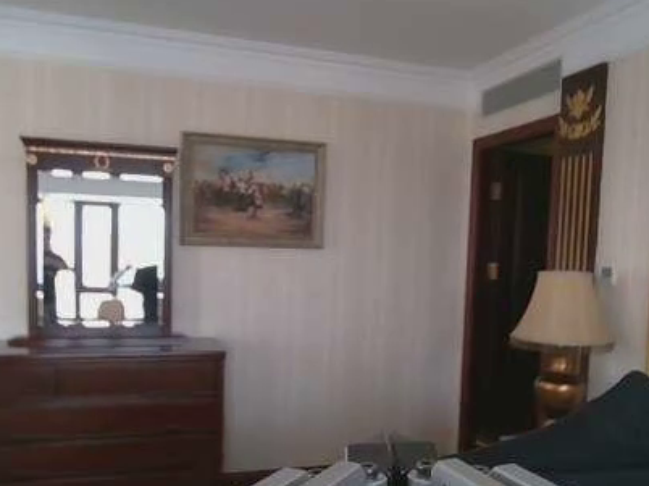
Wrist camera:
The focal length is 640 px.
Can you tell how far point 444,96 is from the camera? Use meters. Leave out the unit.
3.91

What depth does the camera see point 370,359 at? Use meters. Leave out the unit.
3.76

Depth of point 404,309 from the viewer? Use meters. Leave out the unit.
3.83

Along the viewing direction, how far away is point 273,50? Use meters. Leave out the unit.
3.58

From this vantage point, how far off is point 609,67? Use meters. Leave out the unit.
2.83

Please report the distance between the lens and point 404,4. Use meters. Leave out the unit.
2.96

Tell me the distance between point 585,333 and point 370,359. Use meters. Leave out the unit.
1.49

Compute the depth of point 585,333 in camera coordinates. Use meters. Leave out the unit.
2.54

